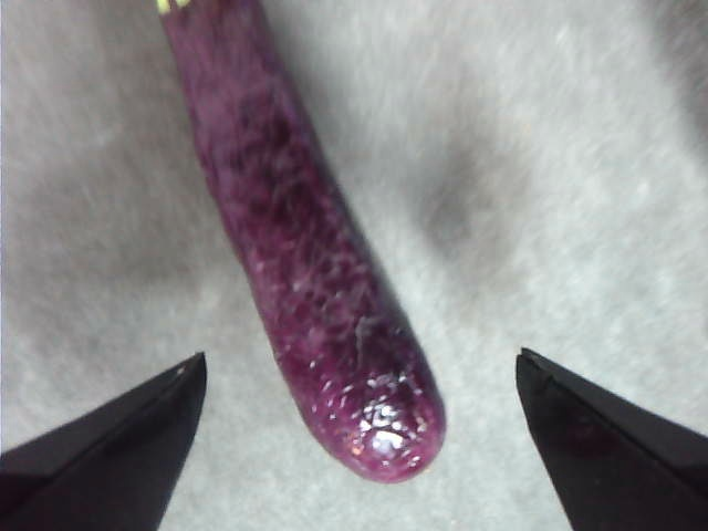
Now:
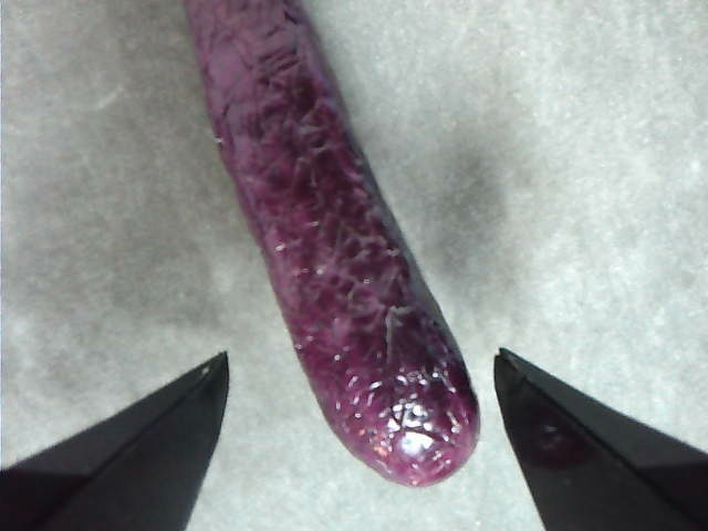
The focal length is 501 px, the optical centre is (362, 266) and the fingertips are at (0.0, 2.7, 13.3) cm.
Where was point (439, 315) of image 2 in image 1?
[406, 324]
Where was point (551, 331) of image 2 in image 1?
[516, 339]
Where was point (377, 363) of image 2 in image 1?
[349, 368]
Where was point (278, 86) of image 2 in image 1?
[256, 126]
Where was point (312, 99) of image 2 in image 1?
[287, 136]
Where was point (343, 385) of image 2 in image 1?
[318, 389]
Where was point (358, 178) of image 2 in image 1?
[330, 204]
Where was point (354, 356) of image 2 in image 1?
[328, 362]
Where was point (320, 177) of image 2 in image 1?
[295, 204]
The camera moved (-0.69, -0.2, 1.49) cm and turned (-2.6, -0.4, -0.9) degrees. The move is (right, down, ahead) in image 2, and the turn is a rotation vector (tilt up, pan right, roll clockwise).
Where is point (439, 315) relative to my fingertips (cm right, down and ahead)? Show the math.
In image 1: (406, 324)
Lens distortion: small
With the camera's turn undone = (406, 324) rotated by (2.6, 0.4, 0.9) degrees = (409, 302)
Disparity in x = 409 − 439 = -30 px
Pixels from centre = 409 − 362 = 47 px
Depth = (focal length × move right − pixels from centre × move ahead) / disparity = (501 × (-0.69) − 47 × 1.49) / (-30) = (-345.69 − 70.03) / (-30) = -415.72 / (-30) = 13.9 cm
Right of the camera = (x − centre x) × depth / focal length = (439 − 362) × 13.9 / 501 = 2.1 cm
Down from the camera = (y − centre y) × depth / focal length = (315 − 266) × 13.9 / 501 = 1.4 cm
Offset = (right, down, depth) − fingertips = (2.1, 1.4, 13.9) − (0.0, 2.7, 13.3) = (2.1, -1.3, 0.6) cm
Would closing now pinch that exact spot? maybe
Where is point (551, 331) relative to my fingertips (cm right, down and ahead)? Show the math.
In image 1: (516, 339)
Lens distortion: small
With the camera's turn undone = (516, 339) rotated by (2.6, 0.4, 0.9) degrees = (518, 318)
Disparity in x = 518 − 551 = -33 px
Pixels from centre = 518 − 362 = 156 px
Depth = (focal length × move right − pixels from centre × move ahead) / disparity = (501 × (-0.69) − 156 × 1.49) / (-33) = (-345.69 − 232.44) / (-33) = -578.13 / (-33) = 17.5 cm
Right of the camera = (x − centre x) × depth / focal length = (551 − 362) × 17.5 / 501 = 6.6 cm
Down from the camera = (y − centre y) × depth / focal length = (331 − 266) × 17.5 / 501 = 2.3 cm
Offset = (right, down, depth) − fingertips = (6.6, 2.3, 17.5) − (0.0, 2.7, 13.3) = (6.6, -0.4, 4.2) cm
Would closing now pinch that exact spot? no
